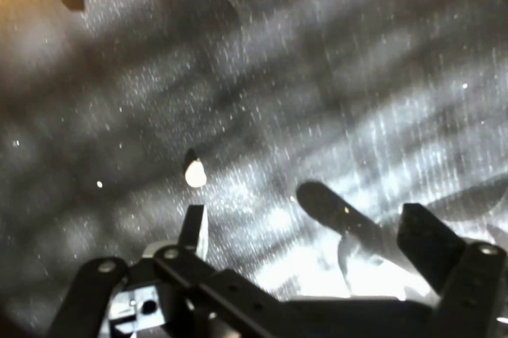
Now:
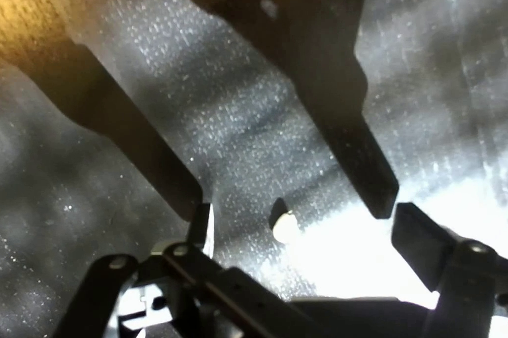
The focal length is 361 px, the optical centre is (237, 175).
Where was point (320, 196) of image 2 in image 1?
[223, 149]
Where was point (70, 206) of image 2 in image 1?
[17, 142]
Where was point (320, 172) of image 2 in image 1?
[222, 129]
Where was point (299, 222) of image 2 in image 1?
[206, 169]
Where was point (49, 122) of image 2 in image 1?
[4, 69]
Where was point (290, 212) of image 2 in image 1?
[198, 160]
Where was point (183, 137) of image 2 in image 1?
[114, 90]
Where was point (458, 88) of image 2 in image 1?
[324, 70]
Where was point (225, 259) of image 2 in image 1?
[147, 198]
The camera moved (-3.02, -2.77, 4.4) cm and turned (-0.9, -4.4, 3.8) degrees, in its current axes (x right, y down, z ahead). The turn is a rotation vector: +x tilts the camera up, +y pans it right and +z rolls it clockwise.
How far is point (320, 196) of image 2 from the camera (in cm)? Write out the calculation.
In image 1: (223, 149)
Lens distortion: small
Without the rotation = (223, 149) rotated by (0.9, 4.4, -3.8) degrees = (249, 143)
Shift in x = 249 − 320 = -71 px
Pixels from centre = 249 − 237 = 12 px
Depth = (focal length × move right − pixels from centre × move ahead) / shift = (361 × (-3.02) − 12 × 4.4) / (-71) = (-1090.22 − 52.8) / (-71) = -1143.02 / (-71) = 16.1 cm
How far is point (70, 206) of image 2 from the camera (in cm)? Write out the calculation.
In image 1: (17, 142)
Lens distortion: small
Without the rotation = (17, 142) rotated by (0.9, 4.4, -3.8) degrees = (51, 151)
Shift in y = 151 − 206 = -55 px
Pixels from centre = 151 − 175 = -24 px
Depth = (focal length × move down − pixels from centre × move ahead) / shift = (361 × (-2.77) − (-24) × 4.4) / (-55) = (-999.97 − (-105.6)) / (-55) = -894.37 / (-55) = 16.3 cm
